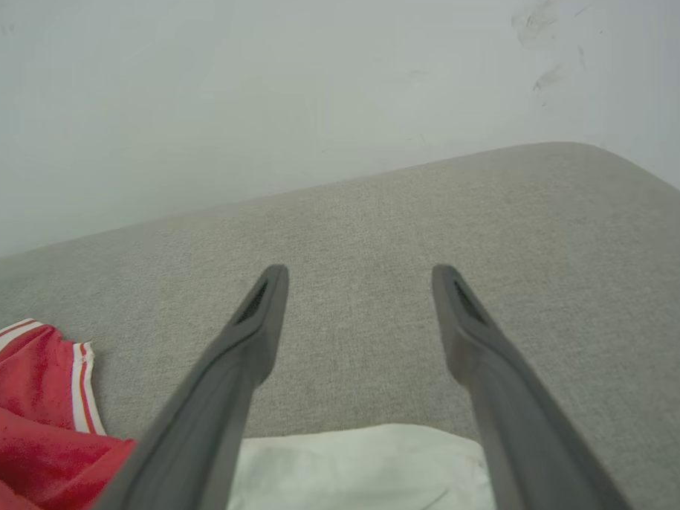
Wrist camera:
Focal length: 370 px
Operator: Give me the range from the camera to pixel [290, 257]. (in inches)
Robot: I'd say 12.9 inches.
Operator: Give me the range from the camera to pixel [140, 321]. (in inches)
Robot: I'd say 11.8 inches.
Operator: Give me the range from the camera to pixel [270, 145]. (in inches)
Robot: I'd say 23.7 inches.
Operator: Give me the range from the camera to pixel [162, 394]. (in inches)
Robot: I'd say 9.4 inches.
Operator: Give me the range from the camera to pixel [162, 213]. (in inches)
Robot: I'd say 26.1 inches.
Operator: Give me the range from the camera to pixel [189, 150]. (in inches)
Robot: I'd say 23.6 inches.
